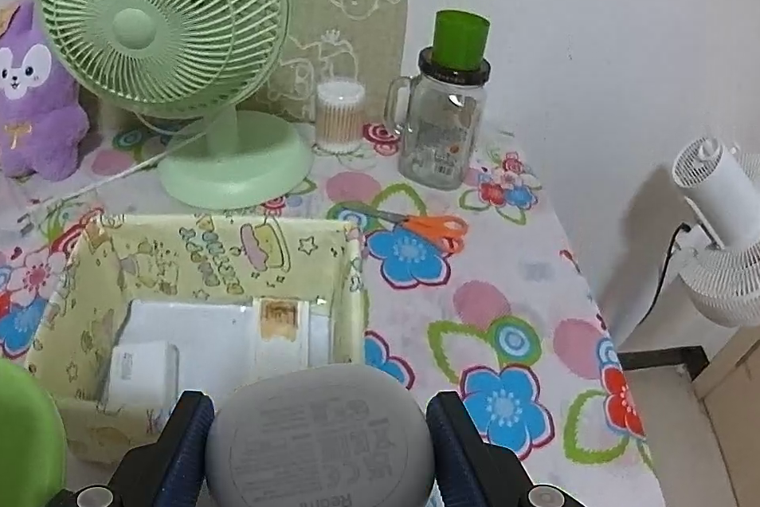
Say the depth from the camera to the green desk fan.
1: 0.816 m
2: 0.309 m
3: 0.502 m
2
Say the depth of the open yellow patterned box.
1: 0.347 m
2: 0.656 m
1
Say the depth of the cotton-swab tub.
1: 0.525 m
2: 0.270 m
1
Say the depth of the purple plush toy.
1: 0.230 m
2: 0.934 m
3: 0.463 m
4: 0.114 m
3
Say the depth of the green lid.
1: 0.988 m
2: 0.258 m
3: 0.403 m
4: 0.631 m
3
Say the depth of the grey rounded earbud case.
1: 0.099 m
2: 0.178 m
1
